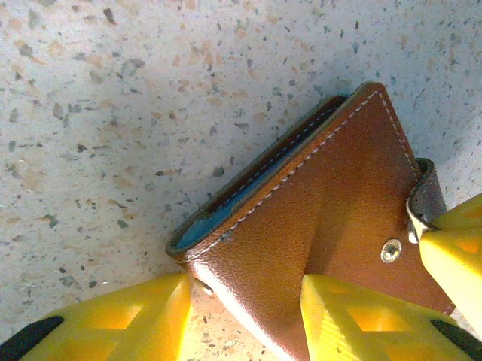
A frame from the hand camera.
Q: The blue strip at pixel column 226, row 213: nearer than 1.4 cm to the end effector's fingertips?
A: nope
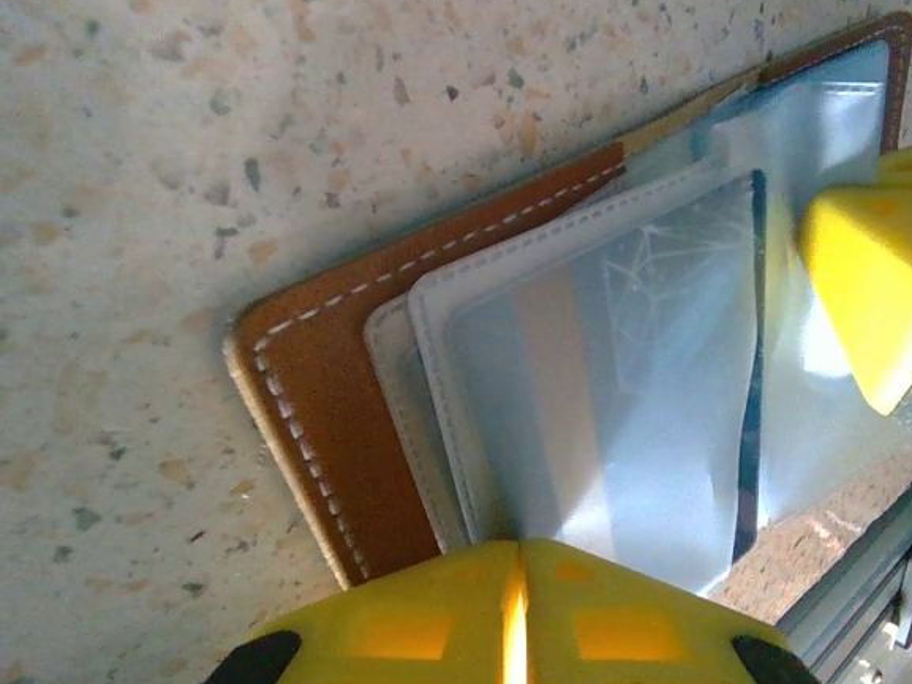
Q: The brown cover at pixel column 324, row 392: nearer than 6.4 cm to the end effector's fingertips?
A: yep
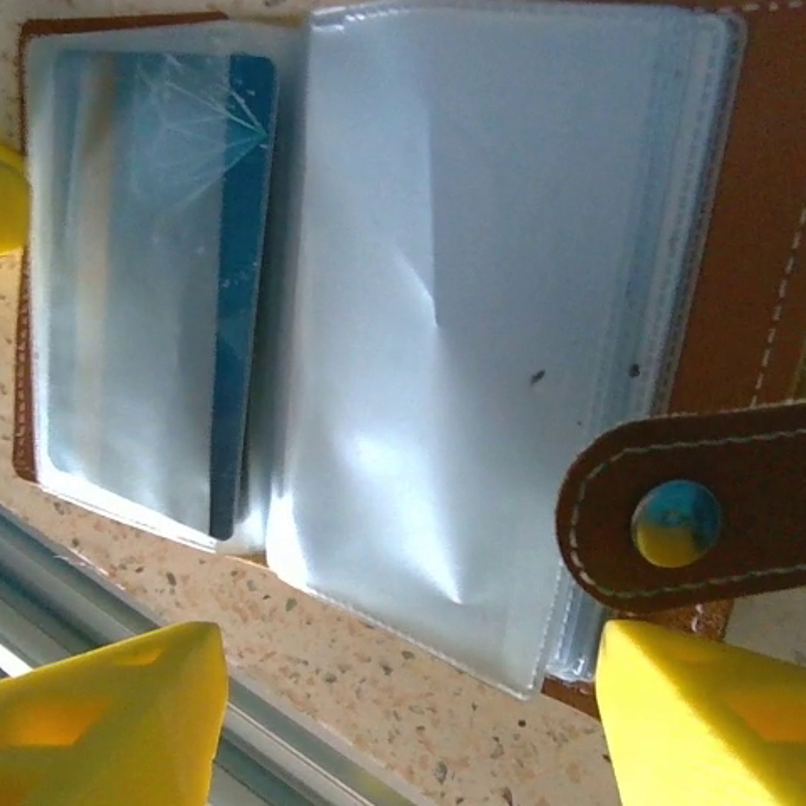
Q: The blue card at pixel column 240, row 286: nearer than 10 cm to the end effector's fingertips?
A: yep
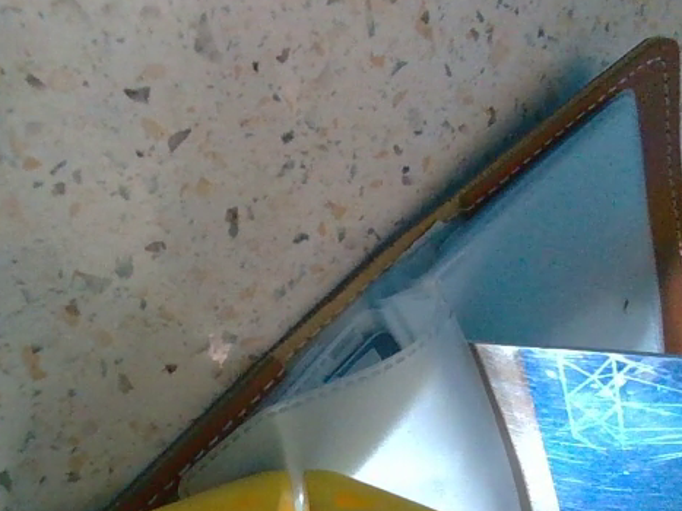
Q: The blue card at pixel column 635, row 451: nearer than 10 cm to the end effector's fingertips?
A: yep
